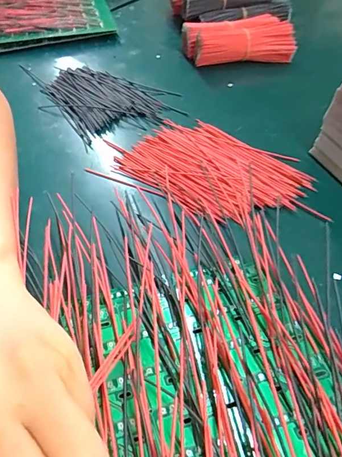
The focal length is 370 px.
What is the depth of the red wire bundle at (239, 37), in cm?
46.5
